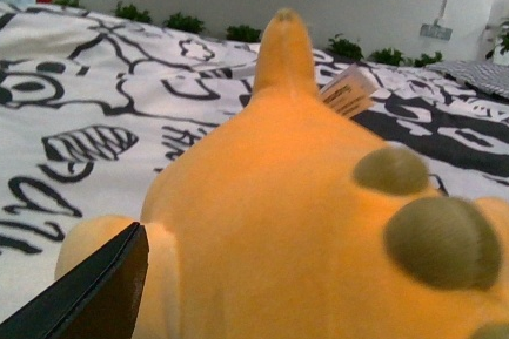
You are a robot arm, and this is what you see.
Check whether the pointed tuft @ column 286, row 51 sits less than 10 inches away from the jaw tips. Reply YES or NO.
Answer:
YES
Is the tag @ column 347, row 89 to your left, gripper-wise? Reply YES or NO.
Answer:
NO
Along the approach axis only, how far from the fingertips to the tag @ column 347, row 89? [inches]
Answer:
To be level with the tag @ column 347, row 89, the gripper must still advance 6.3 inches.
How far are the tips of the gripper jaws from the olive spots @ column 444, row 243? [inches]
Answer:
The straight-line distance between the gripper tips and the olive spots @ column 444, row 243 is 1.0 inches.
